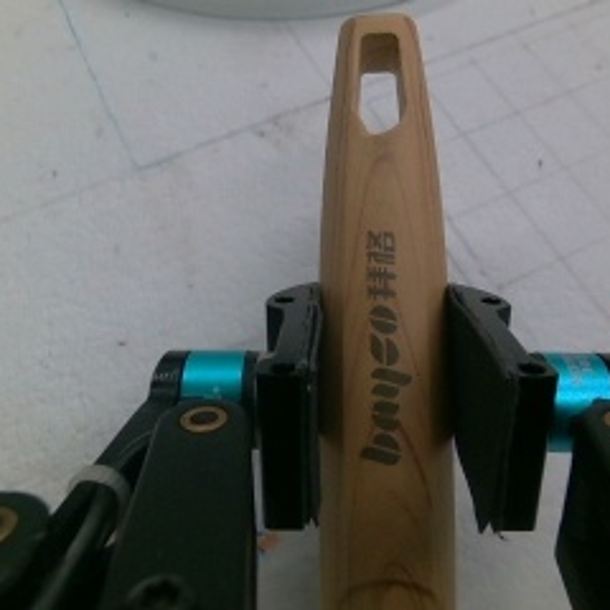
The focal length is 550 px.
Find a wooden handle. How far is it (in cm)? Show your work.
Location: (385, 420)
Opposite edges: (326, 312), (443, 312)
Apparent size = 443 - 326 = 117 px
Actual size ≈ 2.0 cm
Distance = focal length * actual size / apparent size = 550 * 2.0 / 117 = 9.4 cm
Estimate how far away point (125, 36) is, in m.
0.183
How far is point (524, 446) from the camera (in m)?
0.074
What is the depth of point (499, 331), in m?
0.085
